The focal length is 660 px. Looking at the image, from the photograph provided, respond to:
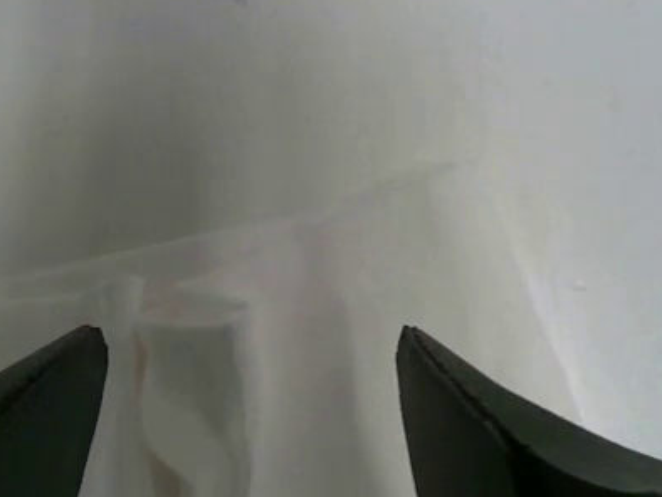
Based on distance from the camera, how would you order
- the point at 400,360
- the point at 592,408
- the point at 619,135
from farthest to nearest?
the point at 619,135 → the point at 592,408 → the point at 400,360

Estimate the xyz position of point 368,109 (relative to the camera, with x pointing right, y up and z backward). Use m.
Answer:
(0.012, 0.044, -0.213)

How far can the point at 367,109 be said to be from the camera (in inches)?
8.39

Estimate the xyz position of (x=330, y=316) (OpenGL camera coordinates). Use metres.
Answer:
(-0.001, -0.020, -0.196)

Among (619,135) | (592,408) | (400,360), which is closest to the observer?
(400,360)

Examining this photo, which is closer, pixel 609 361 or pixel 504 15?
pixel 609 361

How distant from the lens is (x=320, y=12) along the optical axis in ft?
0.73

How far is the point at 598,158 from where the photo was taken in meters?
0.21

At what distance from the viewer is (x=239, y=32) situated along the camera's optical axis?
0.716 ft

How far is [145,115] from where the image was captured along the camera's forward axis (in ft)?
0.69

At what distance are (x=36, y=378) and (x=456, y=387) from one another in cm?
6.8

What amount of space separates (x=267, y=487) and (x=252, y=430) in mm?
16

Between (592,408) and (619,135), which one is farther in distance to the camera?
(619,135)

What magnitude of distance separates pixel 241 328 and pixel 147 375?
3.1 centimetres

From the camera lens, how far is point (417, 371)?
13.0cm

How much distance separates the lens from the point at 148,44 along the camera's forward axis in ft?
0.71

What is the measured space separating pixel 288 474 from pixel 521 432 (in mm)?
110

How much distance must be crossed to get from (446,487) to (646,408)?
113mm

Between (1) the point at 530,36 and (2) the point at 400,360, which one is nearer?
(2) the point at 400,360

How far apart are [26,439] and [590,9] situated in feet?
0.70

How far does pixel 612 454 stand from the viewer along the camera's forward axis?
82mm

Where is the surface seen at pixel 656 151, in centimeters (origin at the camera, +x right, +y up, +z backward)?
(10.1, 3.0, -21.4)

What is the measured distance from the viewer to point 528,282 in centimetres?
20.2
